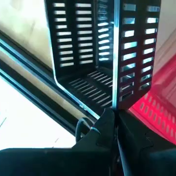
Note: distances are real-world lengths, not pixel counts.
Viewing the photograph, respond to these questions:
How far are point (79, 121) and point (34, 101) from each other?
0.095 m

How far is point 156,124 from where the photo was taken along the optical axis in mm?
182

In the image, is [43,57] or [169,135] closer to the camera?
[169,135]

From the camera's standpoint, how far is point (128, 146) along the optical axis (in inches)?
2.91

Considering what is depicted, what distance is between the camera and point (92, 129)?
0.242 feet

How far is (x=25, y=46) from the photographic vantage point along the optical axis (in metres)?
0.292

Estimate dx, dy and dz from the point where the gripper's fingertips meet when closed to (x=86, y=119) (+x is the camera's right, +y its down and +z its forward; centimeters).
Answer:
(-2.3, 3.6, 17.1)

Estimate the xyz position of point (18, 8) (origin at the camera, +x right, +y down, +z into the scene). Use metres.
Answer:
(-0.112, -0.130, 0.269)

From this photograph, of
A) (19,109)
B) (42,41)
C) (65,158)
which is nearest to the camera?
(65,158)

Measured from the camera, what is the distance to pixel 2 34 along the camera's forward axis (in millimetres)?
303

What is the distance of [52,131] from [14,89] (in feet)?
0.382

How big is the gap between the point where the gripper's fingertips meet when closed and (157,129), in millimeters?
97

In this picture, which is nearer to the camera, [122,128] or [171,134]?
[122,128]

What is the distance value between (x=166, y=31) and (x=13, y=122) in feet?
1.213

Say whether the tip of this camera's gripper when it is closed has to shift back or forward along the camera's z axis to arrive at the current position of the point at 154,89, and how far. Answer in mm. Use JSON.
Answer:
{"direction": "forward", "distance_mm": 110}

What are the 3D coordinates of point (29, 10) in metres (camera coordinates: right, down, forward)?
(-0.093, -0.124, 0.262)

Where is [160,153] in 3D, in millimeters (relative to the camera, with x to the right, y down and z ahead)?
(21, 19, 44)

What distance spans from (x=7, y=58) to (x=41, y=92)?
96mm

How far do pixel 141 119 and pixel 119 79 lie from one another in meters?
0.098

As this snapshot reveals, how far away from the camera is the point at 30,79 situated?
1.032 ft

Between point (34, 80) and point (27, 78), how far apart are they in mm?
17

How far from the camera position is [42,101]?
303 mm

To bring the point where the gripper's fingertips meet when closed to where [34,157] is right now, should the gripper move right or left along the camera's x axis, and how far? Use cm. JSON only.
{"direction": "left", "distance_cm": 3.3}

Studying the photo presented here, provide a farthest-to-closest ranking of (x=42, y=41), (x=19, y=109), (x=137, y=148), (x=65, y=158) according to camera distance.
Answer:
(x=19, y=109), (x=42, y=41), (x=137, y=148), (x=65, y=158)

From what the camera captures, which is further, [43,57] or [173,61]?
[43,57]

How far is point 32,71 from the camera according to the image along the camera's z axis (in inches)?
11.36

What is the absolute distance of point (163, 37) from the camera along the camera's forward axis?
191 mm
